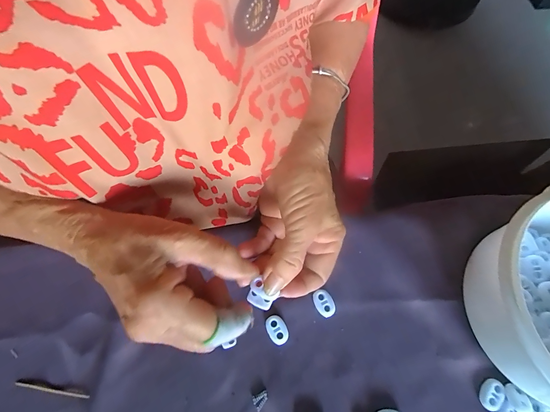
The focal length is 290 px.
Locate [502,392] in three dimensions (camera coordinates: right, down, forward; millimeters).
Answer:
(171, 141, 222)

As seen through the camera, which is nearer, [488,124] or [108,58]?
[108,58]

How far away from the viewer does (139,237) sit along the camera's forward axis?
0.182 metres

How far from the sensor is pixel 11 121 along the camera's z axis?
147mm

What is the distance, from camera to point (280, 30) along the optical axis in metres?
0.190

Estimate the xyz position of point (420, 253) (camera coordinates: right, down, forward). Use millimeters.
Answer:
(131, 43, 266)

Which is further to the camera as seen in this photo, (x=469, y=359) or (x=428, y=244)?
(x=428, y=244)

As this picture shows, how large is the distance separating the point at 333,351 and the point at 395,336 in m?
0.052

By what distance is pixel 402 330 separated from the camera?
244 mm

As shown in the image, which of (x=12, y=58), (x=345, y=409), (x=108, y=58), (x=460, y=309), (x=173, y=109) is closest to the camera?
(x=12, y=58)

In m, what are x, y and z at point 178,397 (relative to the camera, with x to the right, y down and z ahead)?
(-0.073, 0.145, 0.223)

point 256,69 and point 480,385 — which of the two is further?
point 480,385

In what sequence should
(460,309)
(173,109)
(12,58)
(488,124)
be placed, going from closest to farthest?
1. (12,58)
2. (173,109)
3. (460,309)
4. (488,124)

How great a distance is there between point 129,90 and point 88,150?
4.4 centimetres

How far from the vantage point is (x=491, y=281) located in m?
0.239

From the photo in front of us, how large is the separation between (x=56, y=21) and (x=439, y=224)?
308 mm

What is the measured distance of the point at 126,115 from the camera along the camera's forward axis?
174 mm

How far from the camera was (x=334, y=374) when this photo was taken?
0.233 meters

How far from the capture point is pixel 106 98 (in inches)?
6.29

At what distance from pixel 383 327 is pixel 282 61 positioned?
22.2 centimetres

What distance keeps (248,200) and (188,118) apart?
9.0cm

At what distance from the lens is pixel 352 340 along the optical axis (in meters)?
0.242

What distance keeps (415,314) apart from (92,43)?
0.284 m
